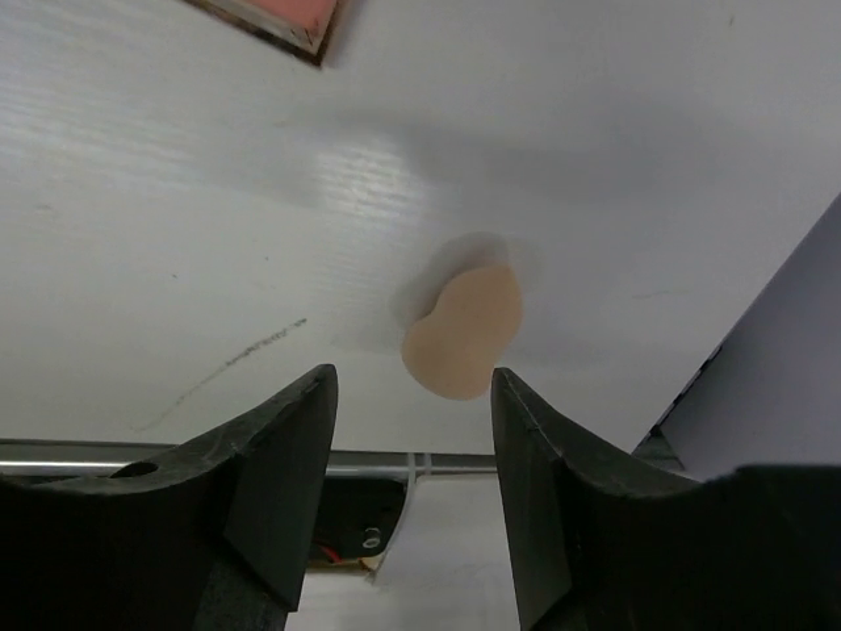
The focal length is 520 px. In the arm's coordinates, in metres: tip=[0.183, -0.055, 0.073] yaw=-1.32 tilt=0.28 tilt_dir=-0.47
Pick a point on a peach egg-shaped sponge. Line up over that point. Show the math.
Peach egg-shaped sponge: at (454, 347)
Where the gripper would land: (387, 260)
Gap right in the picture ≈ 0.021 m
Gap up in the picture ≈ -0.022 m
Picture right, in the arm's axes = (cos(yaw), sin(yaw)) = (cos(-1.32), sin(-1.32)) = (0.248, -0.969)
Picture up, in the arm's axes = (-sin(yaw), cos(yaw)) = (0.969, 0.248)
Move = gap right × picture right + gap up × picture up = 0.021 × (0.248, -0.969) + (-0.022) × (0.969, 0.248) = (-0.016, -0.026) m
New position = tip + move = (0.183, -0.055) + (-0.016, -0.026) = (0.167, -0.081) m
Length of the move = √((-0.016)² + (-0.026)²) = 0.031 m
Lined up before moving (within 0.02 m)? 0.031 ≥ 0.02, so no
